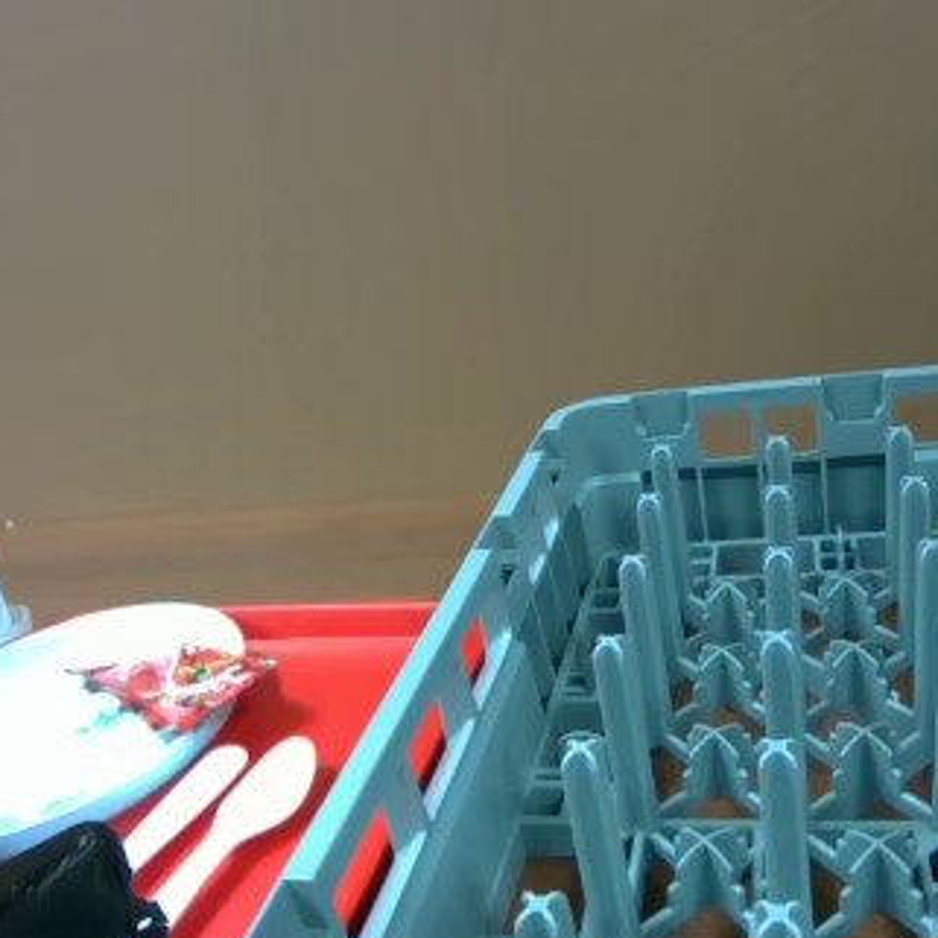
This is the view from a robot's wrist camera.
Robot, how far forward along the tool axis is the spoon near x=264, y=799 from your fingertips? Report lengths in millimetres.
229 millimetres
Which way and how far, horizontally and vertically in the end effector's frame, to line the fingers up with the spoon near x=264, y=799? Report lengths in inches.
left 5.2 inches and down 7.5 inches
